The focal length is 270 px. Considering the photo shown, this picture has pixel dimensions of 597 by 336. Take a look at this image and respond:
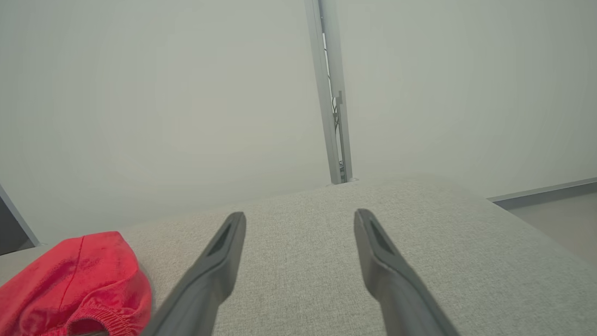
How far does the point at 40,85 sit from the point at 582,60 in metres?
1.431

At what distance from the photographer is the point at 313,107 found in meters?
0.747

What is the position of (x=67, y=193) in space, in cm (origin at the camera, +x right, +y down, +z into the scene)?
(-67.0, 7.2, 75.5)

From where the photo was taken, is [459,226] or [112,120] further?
[112,120]

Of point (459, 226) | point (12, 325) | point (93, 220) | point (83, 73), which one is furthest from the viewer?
point (93, 220)

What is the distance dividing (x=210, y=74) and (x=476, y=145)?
79.0 centimetres

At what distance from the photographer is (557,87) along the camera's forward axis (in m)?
0.768

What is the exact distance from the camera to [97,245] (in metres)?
0.282

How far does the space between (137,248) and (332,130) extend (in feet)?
1.827

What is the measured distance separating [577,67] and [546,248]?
0.779 meters

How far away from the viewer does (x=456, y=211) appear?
36.7 cm

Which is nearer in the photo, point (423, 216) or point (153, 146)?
point (423, 216)

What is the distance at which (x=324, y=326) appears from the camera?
224 millimetres

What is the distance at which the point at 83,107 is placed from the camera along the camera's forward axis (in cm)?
69.0

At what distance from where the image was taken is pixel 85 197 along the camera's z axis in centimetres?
76.5

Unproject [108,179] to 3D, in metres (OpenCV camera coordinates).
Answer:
(-0.542, 0.034, 0.754)

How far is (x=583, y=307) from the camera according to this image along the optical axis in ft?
0.666

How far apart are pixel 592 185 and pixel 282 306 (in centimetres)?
127.4

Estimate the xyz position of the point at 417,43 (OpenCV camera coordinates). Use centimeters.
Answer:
(30.3, -31.6, 71.5)

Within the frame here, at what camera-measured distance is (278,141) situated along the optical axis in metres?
0.766

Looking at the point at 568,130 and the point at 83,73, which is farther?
the point at 568,130

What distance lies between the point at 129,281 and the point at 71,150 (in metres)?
0.661

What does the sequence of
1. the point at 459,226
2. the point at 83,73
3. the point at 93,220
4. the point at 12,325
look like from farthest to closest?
the point at 93,220 > the point at 83,73 > the point at 459,226 > the point at 12,325
